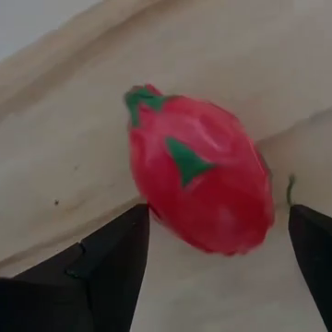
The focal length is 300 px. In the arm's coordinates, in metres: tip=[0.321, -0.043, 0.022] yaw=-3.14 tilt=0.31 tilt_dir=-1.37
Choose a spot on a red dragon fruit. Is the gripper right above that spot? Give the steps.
Red dragon fruit: pixel (202, 181)
Where the gripper would land: (220, 221)
Error right in the image ~ -0.006 m
Error up in the image ~ 0.016 m
Image right, in the arm's axes = (cos(yaw), sin(yaw)) = (cos(-3.14), sin(-3.14)) = (-1.000, -0.002)
Image up, in the arm's axes = (-sin(yaw), cos(yaw)) = (0.002, -1.000)
Move = error right * image right + error up * image up = -0.006 * (-1.000, -0.002) + 0.016 * (0.002, -1.000) = (0.006, -0.016) m
Target = tip + move = (0.321, -0.043) + (0.006, -0.016) = (0.327, -0.059) m
Length of the move = sqrt(0.006**2 + (-0.016)**2) = 0.017 m
Lined up (within 0.02 m)? 0.017 < 0.02, so yes
